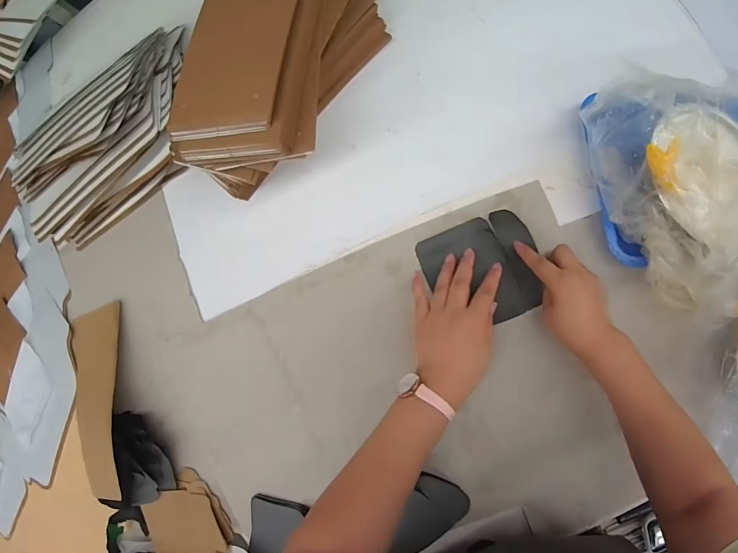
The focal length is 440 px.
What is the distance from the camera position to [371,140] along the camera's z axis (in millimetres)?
536

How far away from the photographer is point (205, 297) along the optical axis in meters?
0.562

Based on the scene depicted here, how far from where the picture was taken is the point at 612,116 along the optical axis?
0.359m

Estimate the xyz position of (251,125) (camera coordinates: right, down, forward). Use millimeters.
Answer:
(-118, -149, 403)

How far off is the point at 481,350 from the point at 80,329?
621mm

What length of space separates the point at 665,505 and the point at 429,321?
300 millimetres

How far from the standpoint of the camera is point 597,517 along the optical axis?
44.1 centimetres

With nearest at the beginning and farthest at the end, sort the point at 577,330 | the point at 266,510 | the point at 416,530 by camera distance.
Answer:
the point at 577,330
the point at 416,530
the point at 266,510

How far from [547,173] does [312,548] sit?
47.1 centimetres

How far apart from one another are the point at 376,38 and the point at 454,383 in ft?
1.432

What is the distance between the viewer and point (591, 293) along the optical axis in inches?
15.91

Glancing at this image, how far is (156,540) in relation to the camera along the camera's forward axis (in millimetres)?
521

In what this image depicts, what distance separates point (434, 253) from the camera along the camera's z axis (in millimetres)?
503

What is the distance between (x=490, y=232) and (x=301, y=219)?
0.758 feet

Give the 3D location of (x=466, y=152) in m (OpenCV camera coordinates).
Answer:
(0.115, -0.153, 0.511)

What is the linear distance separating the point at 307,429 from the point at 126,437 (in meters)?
0.265

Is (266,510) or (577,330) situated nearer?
(577,330)

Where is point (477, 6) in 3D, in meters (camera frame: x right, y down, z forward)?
(0.133, -0.388, 0.519)

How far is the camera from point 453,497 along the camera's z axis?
0.469 meters

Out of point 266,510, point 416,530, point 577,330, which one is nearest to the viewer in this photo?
point 577,330

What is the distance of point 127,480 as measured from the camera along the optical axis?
1.689 ft

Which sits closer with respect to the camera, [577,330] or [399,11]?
[577,330]
